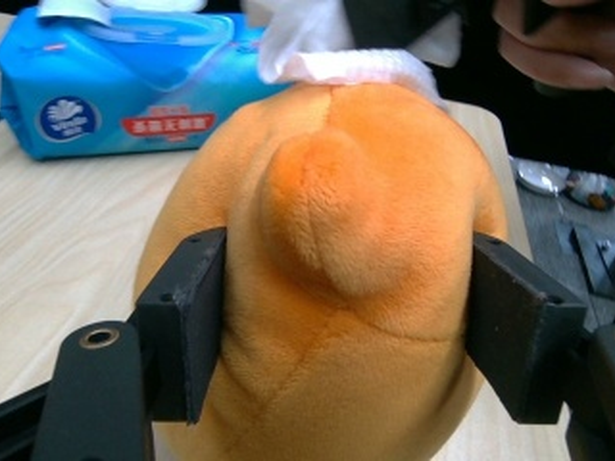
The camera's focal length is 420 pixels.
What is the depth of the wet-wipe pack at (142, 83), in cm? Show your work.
True size ≈ 16.1 cm
Endpoints: (0, 83), (268, 83)
Size in pixels = 268 - 0 = 268 px
Depth = focal length × true size / size in pixels = 420 × 16.1 / 268 = 25.2 cm
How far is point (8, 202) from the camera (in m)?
0.245
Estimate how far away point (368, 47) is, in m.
0.122
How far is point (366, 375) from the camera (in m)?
0.076
